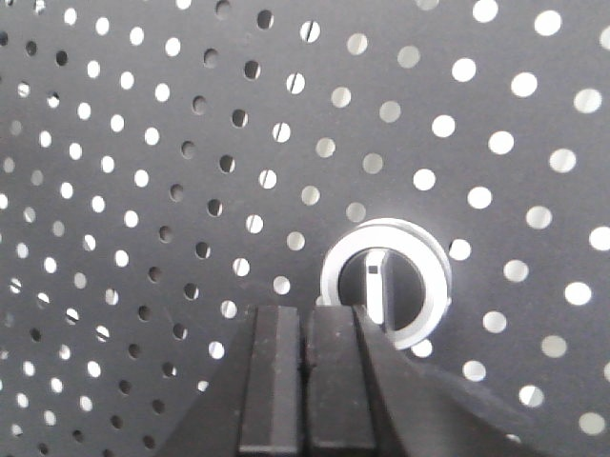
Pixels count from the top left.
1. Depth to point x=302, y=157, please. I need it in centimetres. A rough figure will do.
16 centimeters, roughly.
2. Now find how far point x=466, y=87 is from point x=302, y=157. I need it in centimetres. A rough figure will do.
Best guess: 6 centimeters.
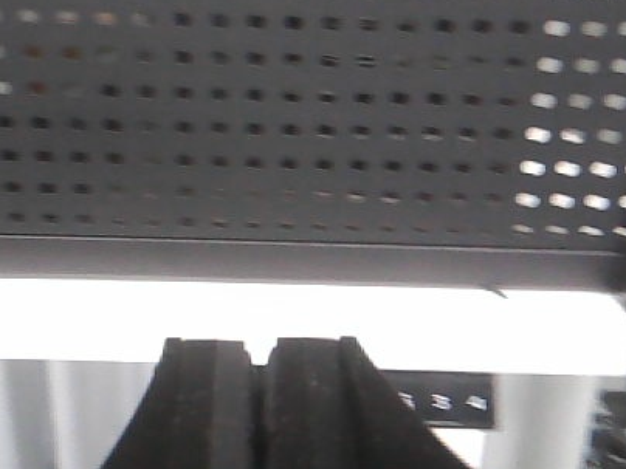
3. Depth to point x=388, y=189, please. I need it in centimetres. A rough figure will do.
37 centimeters, roughly.
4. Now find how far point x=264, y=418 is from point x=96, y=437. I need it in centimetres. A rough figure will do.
Best guess: 126 centimeters.
